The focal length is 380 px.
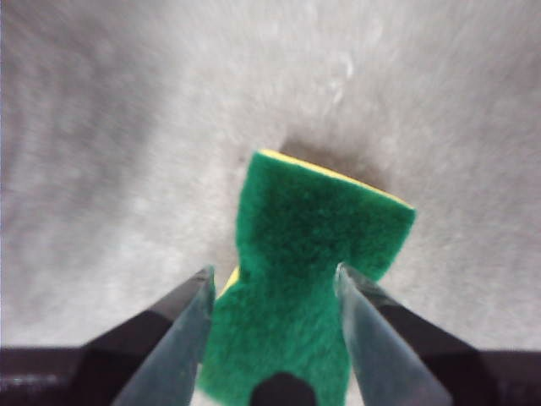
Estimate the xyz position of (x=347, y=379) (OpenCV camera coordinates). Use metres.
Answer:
(0.027, 0.069, 0.149)

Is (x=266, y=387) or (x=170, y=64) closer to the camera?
(x=266, y=387)

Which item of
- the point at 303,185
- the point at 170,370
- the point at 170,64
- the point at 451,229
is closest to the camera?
the point at 170,370

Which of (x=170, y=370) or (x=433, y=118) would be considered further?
(x=433, y=118)

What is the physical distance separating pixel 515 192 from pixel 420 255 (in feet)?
0.16

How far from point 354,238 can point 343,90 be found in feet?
0.24

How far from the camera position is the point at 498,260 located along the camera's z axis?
0.555 ft

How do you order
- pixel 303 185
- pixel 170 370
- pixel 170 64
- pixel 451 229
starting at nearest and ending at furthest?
1. pixel 170 370
2. pixel 303 185
3. pixel 451 229
4. pixel 170 64

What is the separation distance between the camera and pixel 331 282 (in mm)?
150

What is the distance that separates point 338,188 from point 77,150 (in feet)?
0.45

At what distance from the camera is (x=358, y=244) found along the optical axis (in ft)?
0.49

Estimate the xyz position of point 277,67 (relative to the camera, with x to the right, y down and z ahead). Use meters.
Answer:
(0.000, -0.065, 0.185)

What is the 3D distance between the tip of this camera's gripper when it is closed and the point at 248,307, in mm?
28

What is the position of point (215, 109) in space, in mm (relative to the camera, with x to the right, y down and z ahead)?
(-30, -46, 189)

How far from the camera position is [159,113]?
19.2 centimetres

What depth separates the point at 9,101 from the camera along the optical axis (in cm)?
20.1

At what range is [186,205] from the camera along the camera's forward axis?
18.9 centimetres

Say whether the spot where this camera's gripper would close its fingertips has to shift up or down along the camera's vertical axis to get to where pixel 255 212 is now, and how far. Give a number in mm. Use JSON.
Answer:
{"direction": "up", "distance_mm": 22}

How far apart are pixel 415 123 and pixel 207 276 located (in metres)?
0.12

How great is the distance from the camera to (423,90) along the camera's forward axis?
0.18 meters

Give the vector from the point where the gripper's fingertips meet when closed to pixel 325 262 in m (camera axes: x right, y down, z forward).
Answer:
(0.019, -0.002, 0.015)

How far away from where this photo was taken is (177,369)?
95mm

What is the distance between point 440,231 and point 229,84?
0.399 feet

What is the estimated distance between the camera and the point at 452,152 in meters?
0.17

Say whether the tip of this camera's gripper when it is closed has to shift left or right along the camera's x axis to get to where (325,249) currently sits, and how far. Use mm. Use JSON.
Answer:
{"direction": "right", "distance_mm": 19}

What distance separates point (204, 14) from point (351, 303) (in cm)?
15.8
